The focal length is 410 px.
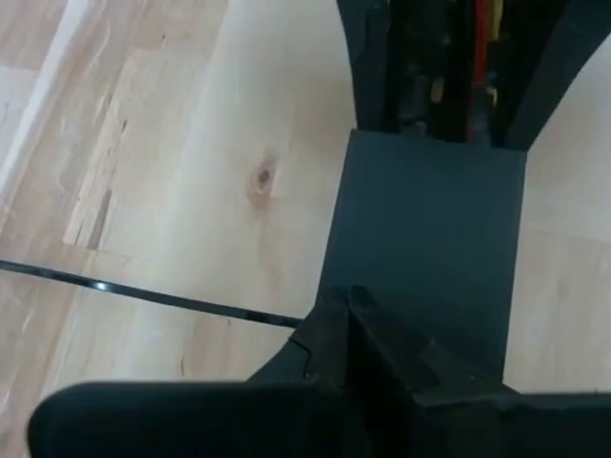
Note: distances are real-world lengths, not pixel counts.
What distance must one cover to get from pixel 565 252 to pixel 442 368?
0.09 metres

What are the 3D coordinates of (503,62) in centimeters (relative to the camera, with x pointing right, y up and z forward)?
(5.5, 4.6, 11.5)

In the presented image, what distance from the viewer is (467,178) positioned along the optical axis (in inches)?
4.55

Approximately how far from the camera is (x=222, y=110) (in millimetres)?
156

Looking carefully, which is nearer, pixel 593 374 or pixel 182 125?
pixel 593 374

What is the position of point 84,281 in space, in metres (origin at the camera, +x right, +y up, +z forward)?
(-0.082, -0.020, 0.151)

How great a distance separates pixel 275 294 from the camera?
0.463 feet

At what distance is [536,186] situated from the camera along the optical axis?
0.449ft

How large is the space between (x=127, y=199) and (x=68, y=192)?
0.084 ft

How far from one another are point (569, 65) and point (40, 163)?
0.18m

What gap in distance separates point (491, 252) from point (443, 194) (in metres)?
0.02

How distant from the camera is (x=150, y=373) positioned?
0.464ft

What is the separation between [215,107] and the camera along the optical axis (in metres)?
0.16

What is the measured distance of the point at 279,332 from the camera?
13.9cm

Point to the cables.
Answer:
[475, 52]

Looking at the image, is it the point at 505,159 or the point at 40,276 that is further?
the point at 40,276

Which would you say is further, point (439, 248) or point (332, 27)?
point (332, 27)

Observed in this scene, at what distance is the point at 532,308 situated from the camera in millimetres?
130
